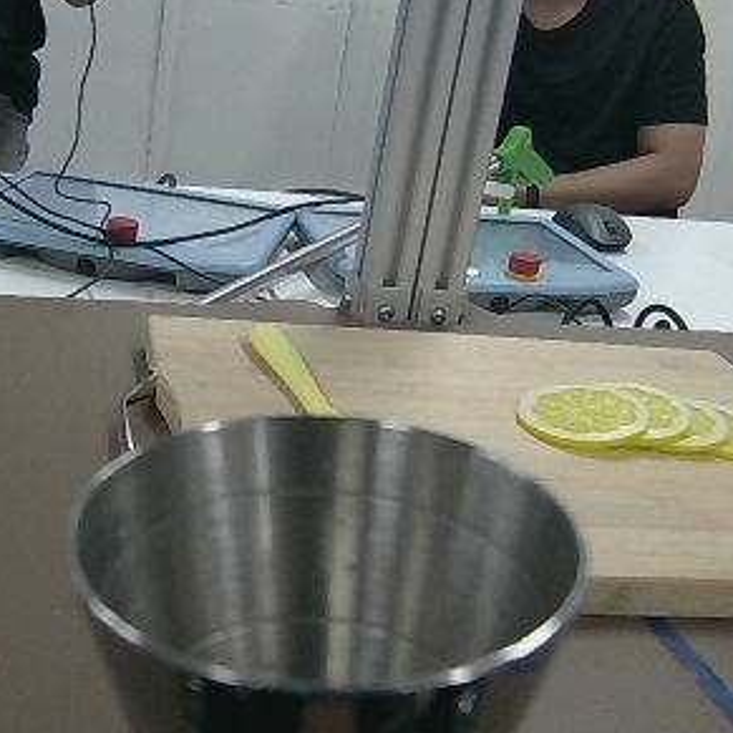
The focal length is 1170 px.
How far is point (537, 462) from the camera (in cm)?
50.6
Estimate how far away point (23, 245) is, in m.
1.031
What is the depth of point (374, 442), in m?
0.175
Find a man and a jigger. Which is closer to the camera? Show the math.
Man: at (605, 76), depth: about 176.7 cm
Jigger: at (331, 600), depth: about 17.7 cm
Compare the depths: 17.7 < 176.7
Answer: jigger
